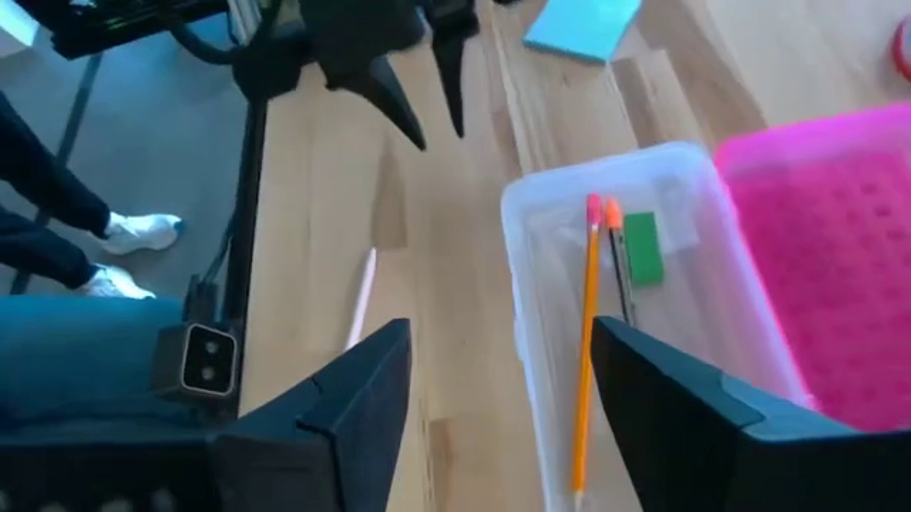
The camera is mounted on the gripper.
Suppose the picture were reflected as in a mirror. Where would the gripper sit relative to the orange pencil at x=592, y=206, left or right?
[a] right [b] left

[a]

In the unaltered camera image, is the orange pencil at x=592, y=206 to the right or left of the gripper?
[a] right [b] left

[a]

